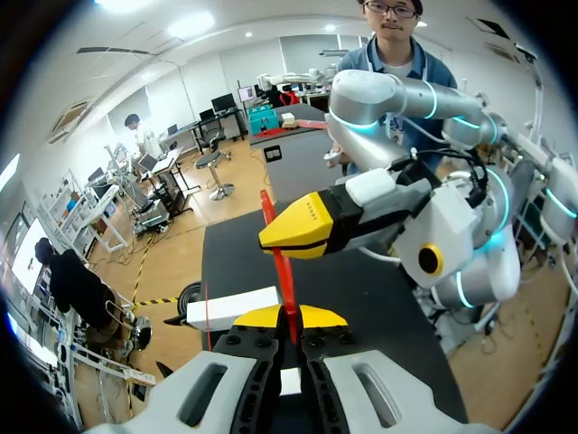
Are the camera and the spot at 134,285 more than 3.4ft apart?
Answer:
yes
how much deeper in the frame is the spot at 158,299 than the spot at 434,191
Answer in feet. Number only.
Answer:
4.4
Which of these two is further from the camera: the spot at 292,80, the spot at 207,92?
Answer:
spot at 207,92
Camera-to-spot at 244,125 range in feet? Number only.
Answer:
14.2
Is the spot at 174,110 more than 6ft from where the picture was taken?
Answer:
yes
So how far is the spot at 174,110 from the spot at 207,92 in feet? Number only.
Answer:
3.3
